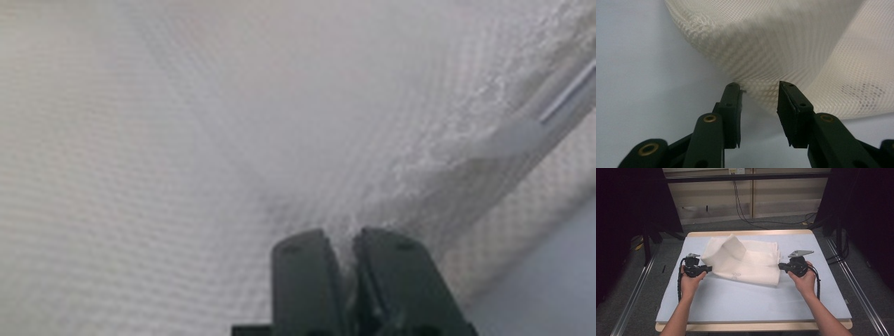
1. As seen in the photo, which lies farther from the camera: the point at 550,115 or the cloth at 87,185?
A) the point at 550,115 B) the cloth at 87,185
B) the cloth at 87,185
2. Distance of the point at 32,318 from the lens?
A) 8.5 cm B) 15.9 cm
B) 15.9 cm
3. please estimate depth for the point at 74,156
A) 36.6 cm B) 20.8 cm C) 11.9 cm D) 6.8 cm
B) 20.8 cm
